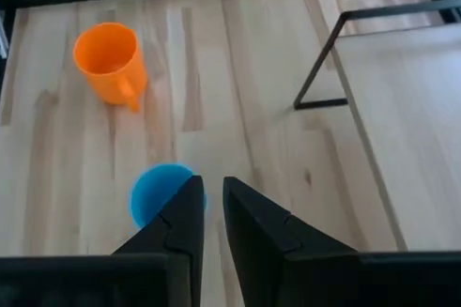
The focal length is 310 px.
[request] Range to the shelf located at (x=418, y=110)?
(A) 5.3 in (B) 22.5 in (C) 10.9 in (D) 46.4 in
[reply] C
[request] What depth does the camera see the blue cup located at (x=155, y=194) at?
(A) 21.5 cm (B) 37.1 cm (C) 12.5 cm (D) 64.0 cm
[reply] B
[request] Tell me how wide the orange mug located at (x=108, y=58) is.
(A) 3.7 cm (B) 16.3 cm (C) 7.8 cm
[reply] C
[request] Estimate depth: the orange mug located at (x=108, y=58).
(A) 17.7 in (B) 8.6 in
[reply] A
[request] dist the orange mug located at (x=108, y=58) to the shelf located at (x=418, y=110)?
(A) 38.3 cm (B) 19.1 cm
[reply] A
